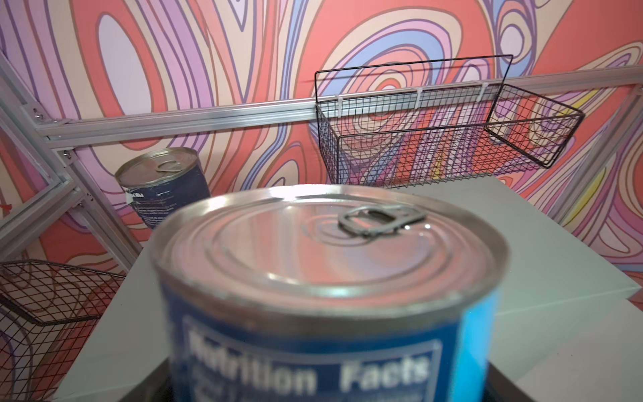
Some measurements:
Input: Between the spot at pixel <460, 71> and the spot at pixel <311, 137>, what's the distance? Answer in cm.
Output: 32.5 cm.
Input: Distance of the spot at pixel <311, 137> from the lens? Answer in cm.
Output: 47.1 cm.
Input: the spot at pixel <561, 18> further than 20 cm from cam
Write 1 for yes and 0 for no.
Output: 1
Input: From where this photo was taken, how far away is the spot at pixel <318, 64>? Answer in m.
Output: 0.402 m.
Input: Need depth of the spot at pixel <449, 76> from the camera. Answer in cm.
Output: 45.7 cm.
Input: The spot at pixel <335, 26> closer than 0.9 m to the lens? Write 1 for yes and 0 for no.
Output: 1
